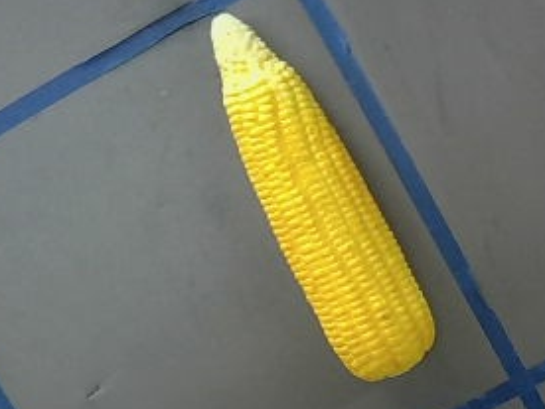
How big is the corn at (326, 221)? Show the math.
Physical span ≈ 18.3 cm
Opposite edges: (219, 17), (404, 370)
Span in the image = sqrt((404 - 219)^2 + (370 - 17)^2) = 399 px
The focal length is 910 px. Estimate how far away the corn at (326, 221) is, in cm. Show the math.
Depth = focal length * physical span / span in the image = 910 * 18.3 / 399 = 41.7 cm
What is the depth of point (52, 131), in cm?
44.8
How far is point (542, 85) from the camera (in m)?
0.45
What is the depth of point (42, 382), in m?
0.47
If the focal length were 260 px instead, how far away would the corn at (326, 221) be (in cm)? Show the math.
Depth = focal length * physical span / span in the image = 260 * 18.3 / 399 = 11.9 cm
